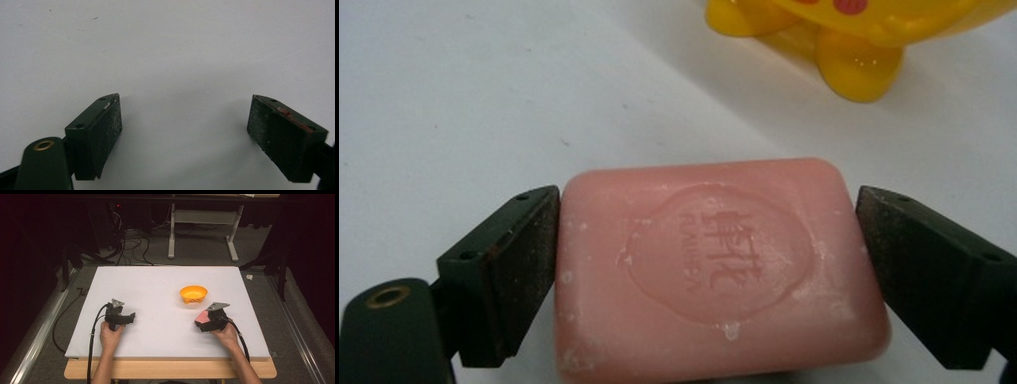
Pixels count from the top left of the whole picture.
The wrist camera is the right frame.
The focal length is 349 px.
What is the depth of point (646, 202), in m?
0.078
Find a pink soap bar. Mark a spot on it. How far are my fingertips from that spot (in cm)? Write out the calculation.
Where the fingertips would meet: pixel (704, 212), depth ≈ 11.2 cm
Pink soap bar: pixel (715, 264), depth ≈ 7.1 cm
Ahead = object depth − fingertip depth = 7.1 − 11.2 = -4.1 cm
Right of the fingertips ≈ -0.1 cm
Down from the fingertips ≈ 0.8 cm
Total distance = √(ahead² + right² + down²) = √((-4.1)² + (-0.1)² + 0.8²) = 4.2 cm
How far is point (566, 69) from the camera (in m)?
0.145
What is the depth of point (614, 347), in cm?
6.5
